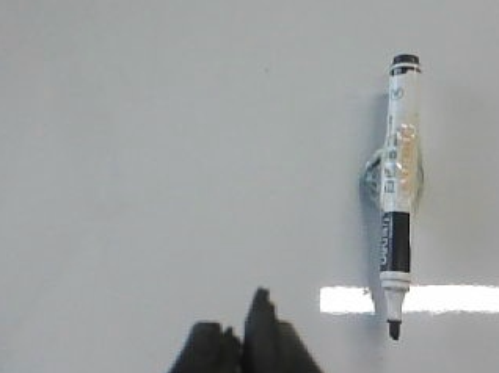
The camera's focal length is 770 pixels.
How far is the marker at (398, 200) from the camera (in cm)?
36.9
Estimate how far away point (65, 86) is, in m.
0.397
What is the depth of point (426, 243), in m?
0.376
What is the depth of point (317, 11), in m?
0.404
